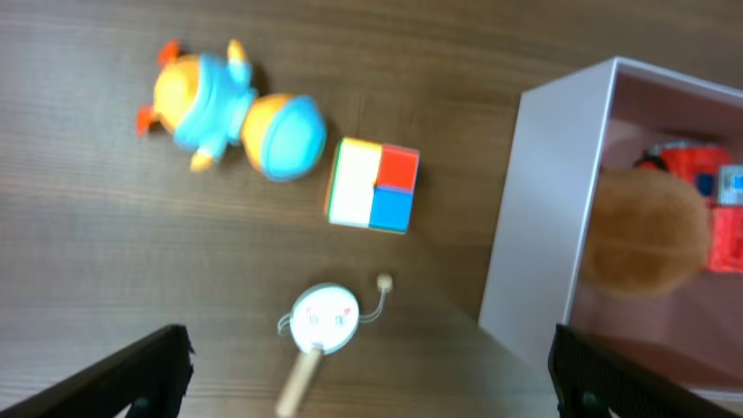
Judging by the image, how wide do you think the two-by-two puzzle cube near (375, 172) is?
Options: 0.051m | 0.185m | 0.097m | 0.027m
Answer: 0.051m
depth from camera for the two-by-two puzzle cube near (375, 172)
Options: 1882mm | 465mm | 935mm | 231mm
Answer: 231mm
